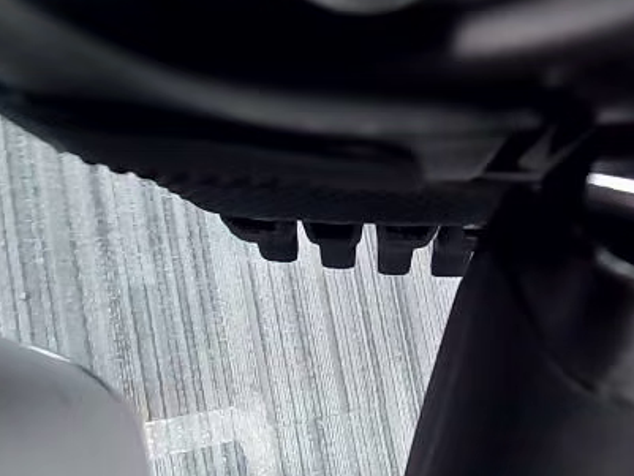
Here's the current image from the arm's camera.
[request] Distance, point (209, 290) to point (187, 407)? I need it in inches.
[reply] Roughly 5.3 inches in a straight line.
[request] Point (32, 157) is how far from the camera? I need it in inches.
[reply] It's about 21.6 inches away.
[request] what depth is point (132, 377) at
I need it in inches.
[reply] About 20.4 inches.
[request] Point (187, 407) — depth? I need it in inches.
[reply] It's roughly 20.8 inches from the lens.
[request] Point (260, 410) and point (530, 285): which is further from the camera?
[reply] It would be point (260, 410).
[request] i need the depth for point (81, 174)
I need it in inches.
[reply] Maybe 22.0 inches.
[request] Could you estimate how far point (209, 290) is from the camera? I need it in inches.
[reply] About 22.5 inches from the camera.
